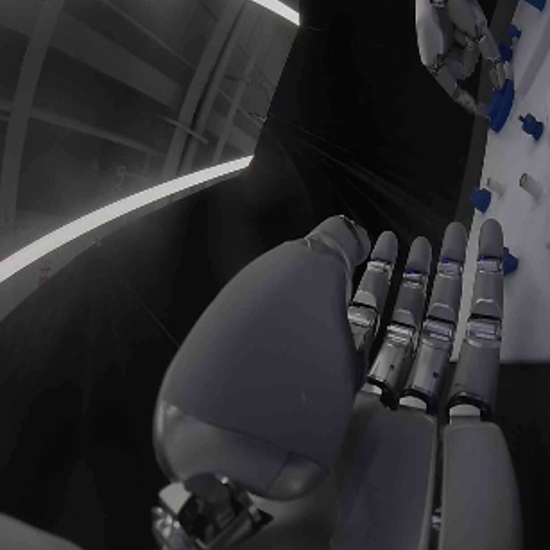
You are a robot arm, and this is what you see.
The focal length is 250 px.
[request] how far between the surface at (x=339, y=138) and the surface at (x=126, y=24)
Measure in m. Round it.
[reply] ~1.8 m.
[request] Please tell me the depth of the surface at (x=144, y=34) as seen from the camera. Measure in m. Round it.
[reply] ~1.5 m.
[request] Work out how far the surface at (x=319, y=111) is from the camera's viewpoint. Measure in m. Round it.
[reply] ~1.3 m.
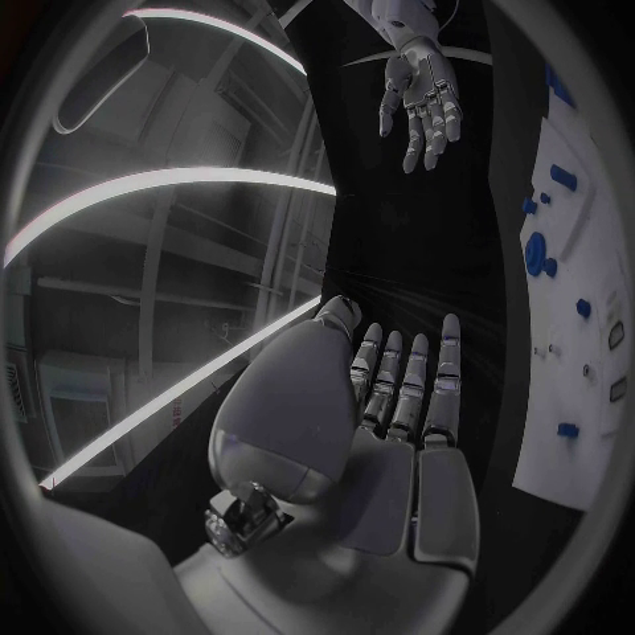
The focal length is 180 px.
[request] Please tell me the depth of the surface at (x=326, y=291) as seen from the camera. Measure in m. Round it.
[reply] ~1.6 m.
